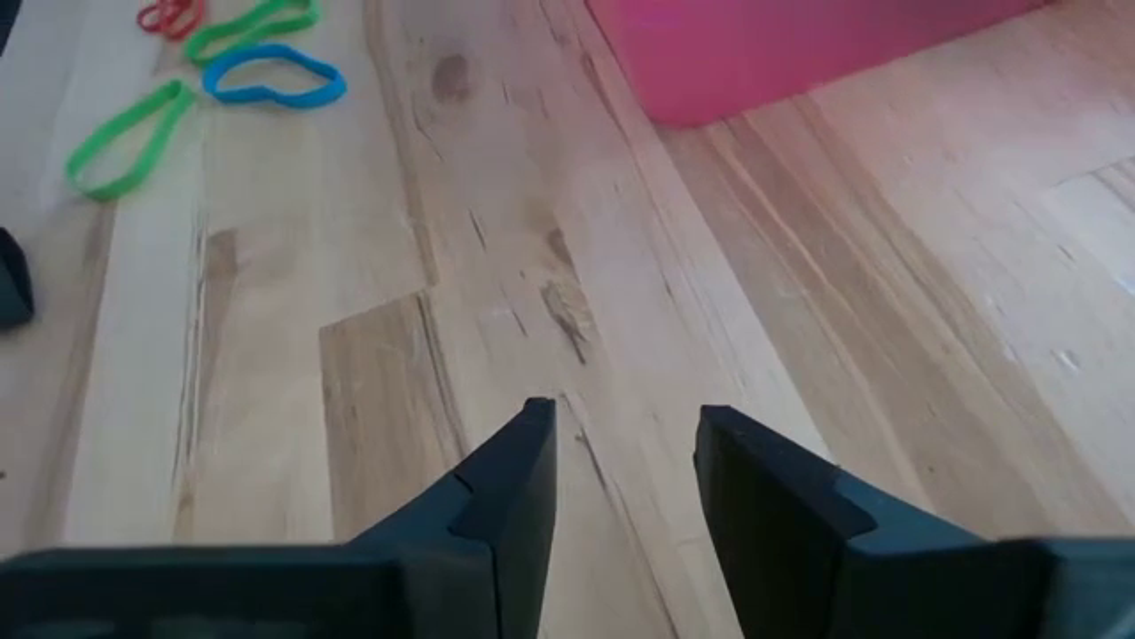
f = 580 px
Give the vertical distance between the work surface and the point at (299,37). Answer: 0.0cm
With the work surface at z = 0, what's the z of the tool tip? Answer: 4.6cm
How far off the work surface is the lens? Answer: 15.0cm
